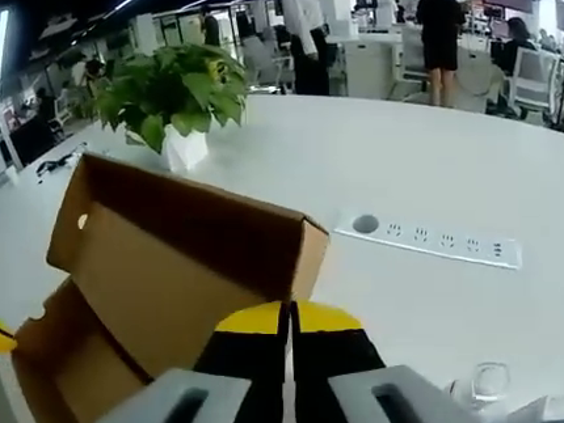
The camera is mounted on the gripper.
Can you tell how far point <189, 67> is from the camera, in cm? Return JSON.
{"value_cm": 48.5}
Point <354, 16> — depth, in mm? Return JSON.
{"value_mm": 4203}
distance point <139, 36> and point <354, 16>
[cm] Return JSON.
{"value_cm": 453.3}
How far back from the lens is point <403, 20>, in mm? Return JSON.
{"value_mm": 4246}
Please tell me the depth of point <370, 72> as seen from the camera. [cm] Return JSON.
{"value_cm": 253.5}
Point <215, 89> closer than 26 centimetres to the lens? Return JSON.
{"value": false}
